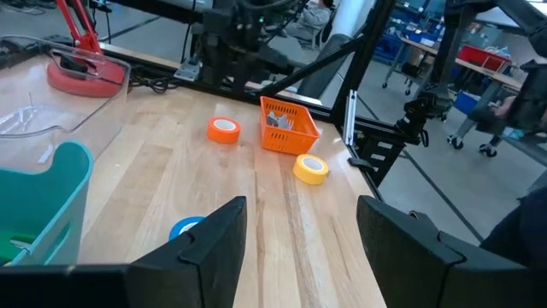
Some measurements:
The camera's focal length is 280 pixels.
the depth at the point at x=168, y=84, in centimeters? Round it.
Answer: That's 65 cm.
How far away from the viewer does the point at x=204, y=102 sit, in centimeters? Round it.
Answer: Maybe 64 cm.
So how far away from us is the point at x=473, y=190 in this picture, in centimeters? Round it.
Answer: Roughly 262 cm.
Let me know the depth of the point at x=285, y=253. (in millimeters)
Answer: I'd estimate 342 mm.
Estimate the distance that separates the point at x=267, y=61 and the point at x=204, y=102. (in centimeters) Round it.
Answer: Just about 26 cm.
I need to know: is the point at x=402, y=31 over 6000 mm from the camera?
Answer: no
